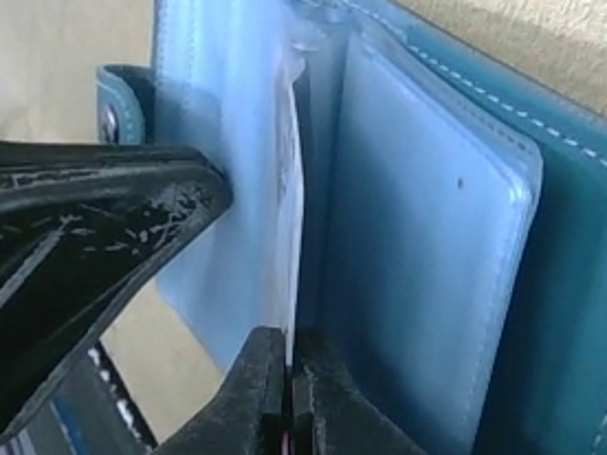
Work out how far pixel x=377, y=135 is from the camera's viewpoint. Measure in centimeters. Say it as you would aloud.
thirteen centimetres
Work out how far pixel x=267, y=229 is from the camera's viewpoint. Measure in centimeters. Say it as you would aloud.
seventeen centimetres
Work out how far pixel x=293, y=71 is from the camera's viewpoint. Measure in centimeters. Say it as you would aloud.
fourteen centimetres
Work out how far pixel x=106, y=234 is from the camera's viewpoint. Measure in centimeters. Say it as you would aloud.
eighteen centimetres
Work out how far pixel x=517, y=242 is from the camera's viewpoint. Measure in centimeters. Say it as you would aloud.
ten centimetres
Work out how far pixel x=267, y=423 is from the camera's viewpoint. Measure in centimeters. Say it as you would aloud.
ten centimetres
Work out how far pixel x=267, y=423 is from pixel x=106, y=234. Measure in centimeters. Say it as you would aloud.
nine centimetres
